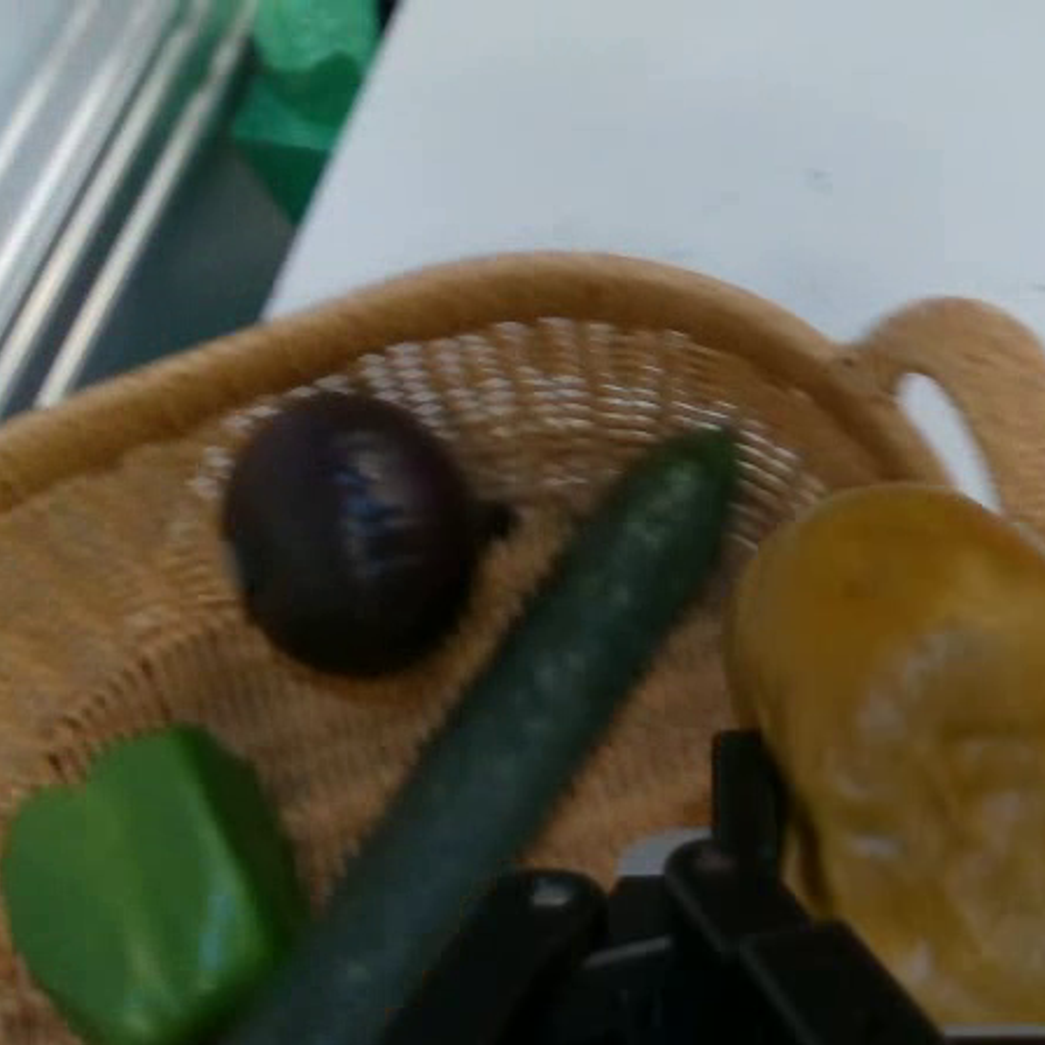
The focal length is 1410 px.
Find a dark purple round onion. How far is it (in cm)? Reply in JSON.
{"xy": [353, 535], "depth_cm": 37.7}
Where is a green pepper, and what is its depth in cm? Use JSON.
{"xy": [143, 899], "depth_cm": 35.6}
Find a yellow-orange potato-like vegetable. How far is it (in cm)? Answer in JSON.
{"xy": [964, 747], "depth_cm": 15.9}
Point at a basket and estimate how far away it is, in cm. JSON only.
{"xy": [78, 605], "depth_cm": 43.2}
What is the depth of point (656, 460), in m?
0.411
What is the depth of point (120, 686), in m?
0.441
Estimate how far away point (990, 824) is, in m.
0.157
